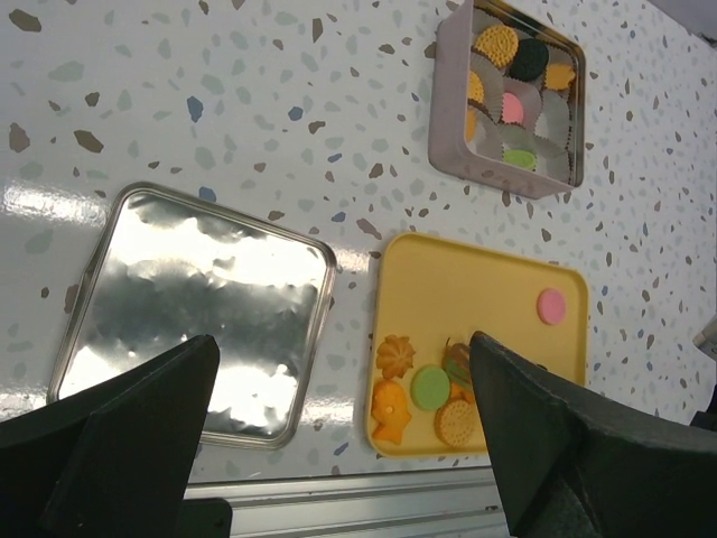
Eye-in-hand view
Determine whether point (x=120, y=59) is positioned at a distance of less than 140 mm from the camera.
a. No
b. Yes
Answer:
a
Can you tell if point (x=384, y=127) is closer to the camera than point (x=185, y=137)?
a. No
b. Yes
Answer:
a
If I'm looking through this camera, how far away is point (x=469, y=466)?
a. 222 mm
b. 105 mm
c. 469 mm
Answer:
c
What's the distance from my viewpoint to point (x=272, y=286)?
a. 563 mm
b. 829 mm
c. 259 mm
d. 382 mm
Answer:
d
